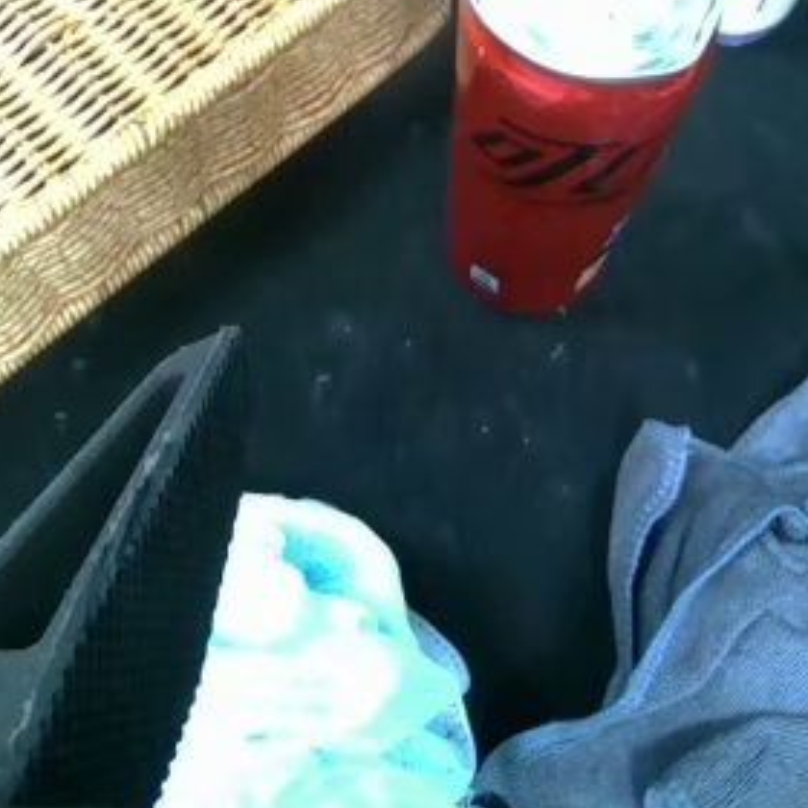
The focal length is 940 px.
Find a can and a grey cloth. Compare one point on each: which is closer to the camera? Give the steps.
Can: at (587, 1), depth ~ 19.2 cm
Grey cloth: at (786, 737), depth ~ 26.5 cm
Comparison: 19.2 < 26.5
Answer: can
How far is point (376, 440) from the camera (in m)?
0.31
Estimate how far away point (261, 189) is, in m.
0.33
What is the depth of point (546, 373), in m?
0.32
